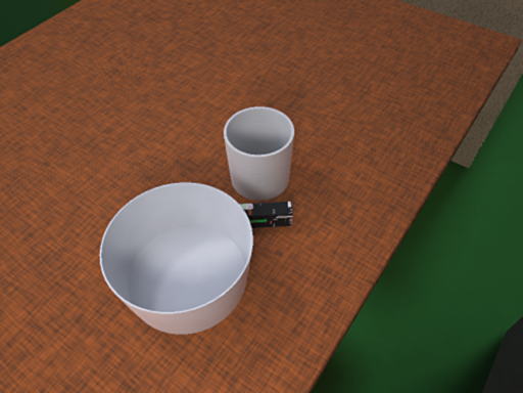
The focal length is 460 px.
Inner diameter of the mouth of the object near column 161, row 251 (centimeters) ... 16.2
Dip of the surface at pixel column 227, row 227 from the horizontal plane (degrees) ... 82
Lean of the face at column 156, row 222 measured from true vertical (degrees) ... 7
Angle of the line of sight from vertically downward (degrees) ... 37
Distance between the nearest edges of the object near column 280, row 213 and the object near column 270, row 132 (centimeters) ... 2.4
